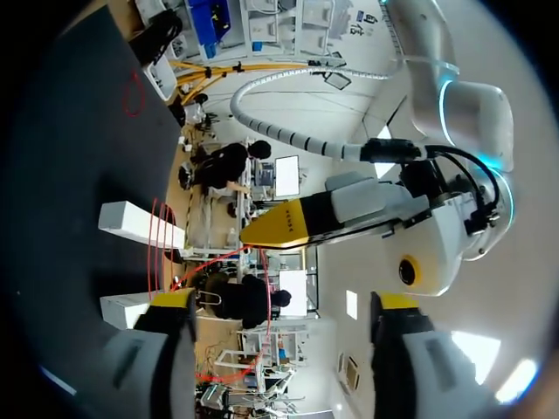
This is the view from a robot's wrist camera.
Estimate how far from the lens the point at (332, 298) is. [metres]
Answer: The point at (332, 298) sits about 4.734 metres away.
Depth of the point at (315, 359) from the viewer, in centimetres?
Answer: It's 381.7 centimetres away.
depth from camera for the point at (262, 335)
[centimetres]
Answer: It's roughly 396.3 centimetres from the lens.
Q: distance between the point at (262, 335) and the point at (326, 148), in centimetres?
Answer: Around 503.2 centimetres, point to point.
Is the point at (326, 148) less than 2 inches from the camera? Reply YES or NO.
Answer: NO
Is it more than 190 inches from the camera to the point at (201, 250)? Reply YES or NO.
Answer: NO
